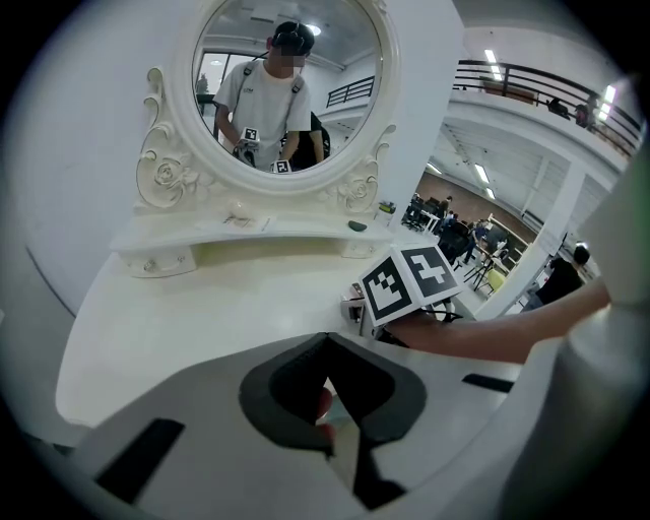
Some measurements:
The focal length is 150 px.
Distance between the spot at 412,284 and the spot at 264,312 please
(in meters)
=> 0.239m.
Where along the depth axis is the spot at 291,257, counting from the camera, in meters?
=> 0.403m.
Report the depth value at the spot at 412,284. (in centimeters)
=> 12.3cm.
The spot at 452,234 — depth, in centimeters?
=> 217.6cm.
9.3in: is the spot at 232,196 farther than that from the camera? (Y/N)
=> Y.
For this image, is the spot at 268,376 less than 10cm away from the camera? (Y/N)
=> Y.
